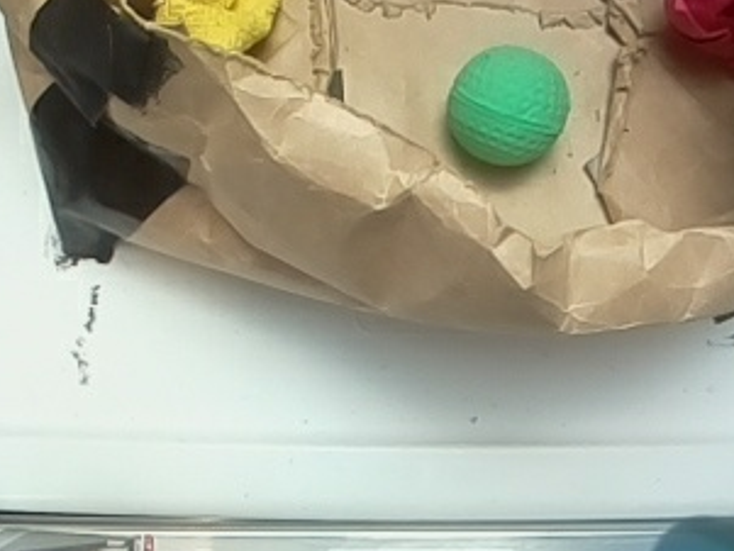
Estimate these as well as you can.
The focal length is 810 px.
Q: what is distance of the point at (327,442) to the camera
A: Looking through the camera, the point at (327,442) is about 0.264m away.
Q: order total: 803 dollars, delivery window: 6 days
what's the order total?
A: the order total is 803 dollars.
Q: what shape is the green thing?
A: it's round, like a ball.
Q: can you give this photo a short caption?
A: colorful items in a brown paper container
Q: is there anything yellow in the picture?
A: yes, there's something crumpled and yellow near the top left.
